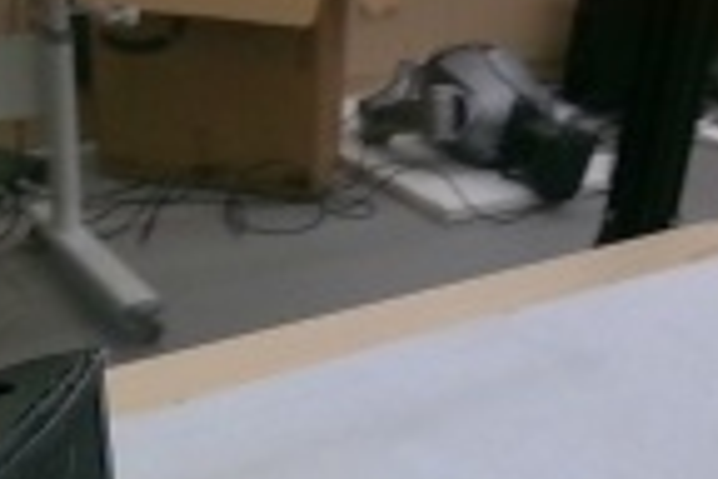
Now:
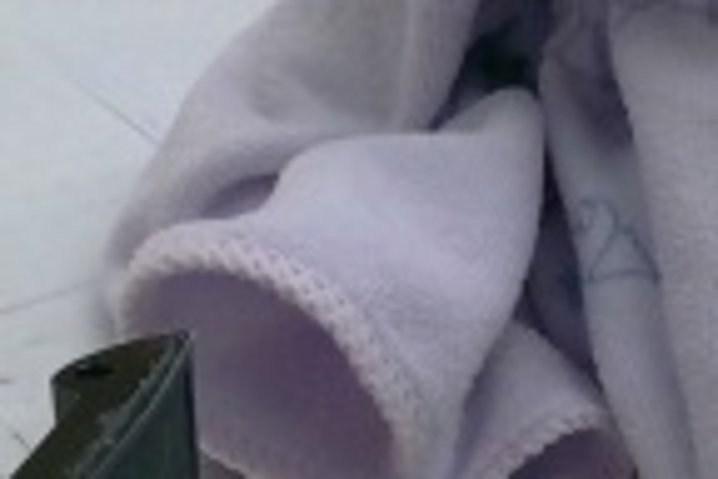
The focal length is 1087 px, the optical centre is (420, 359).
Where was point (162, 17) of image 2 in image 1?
[541, 450]
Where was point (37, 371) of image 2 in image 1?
out of view
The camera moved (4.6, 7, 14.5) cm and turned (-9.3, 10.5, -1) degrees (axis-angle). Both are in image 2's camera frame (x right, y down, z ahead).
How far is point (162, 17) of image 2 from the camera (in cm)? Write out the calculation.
In image 1: (541, 450)
Lens distortion: small
Corrected for the turn = (541, 450) rotated by (9.3, -10.5, 1) degrees = (341, 273)
Shift in y = 273 - 17 = 256 px
Pixels from centre = 273 - 359 = -86 px
Depth = (focal length * move down - pixels from centre * move ahead) / shift = (1087 * 7 - (-86) * 14.5) / 256 = (7609 - (-1247)) / 256 = 8856 / 256 = 34.6 cm
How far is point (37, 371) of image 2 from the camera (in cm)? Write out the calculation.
In image 1: out of view, so can't triangulate
Depth by eye ~ 19.9 cm
